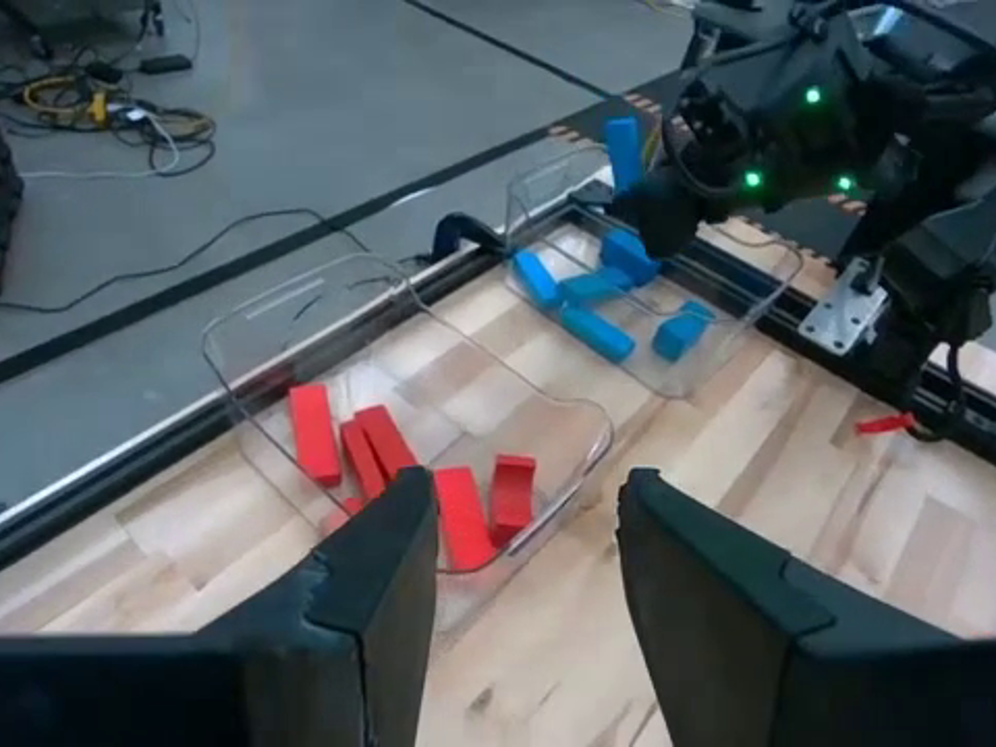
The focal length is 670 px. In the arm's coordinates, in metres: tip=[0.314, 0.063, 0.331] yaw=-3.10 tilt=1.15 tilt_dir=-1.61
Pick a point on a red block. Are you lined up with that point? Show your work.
Red block: at (308, 397)
Spot straight below the gripper: below the picture
Offset right in the picture ≈ -0.087 m
Offset up in the picture ≈ 0.307 m
Picture right, in the arm's axes = (cos(yaw), sin(yaw)) = (cos(-3.10), sin(-3.10)) = (-0.999, -0.042)
Picture up, in the arm's axes = (-sin(yaw), cos(yaw)) = (0.042, -0.999)
Move = offset right × picture right + offset up × picture up = -0.087 × (-0.999, -0.042) + 0.307 × (0.042, -0.999) = (0.100, -0.303) m
New position = tip + move = (0.314, 0.063) + (0.100, -0.303) = (0.414, -0.240) m
Length of the move = √(0.100² + (-0.303)²) = 0.319 m
Lined up (within 0.02 m)? 0.319 ≥ 0.02, so no
